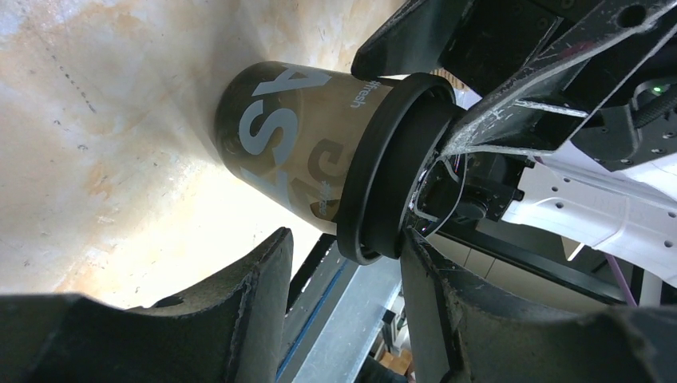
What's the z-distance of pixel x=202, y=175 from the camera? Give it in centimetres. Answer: ~17.9 centimetres
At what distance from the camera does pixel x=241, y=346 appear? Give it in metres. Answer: ~0.075 metres
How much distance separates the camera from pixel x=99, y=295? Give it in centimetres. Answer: ~15.1 centimetres
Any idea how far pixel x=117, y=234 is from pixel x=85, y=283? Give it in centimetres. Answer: ~2.3 centimetres
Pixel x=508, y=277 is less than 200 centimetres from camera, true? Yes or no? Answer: no
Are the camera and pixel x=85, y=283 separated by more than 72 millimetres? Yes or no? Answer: yes
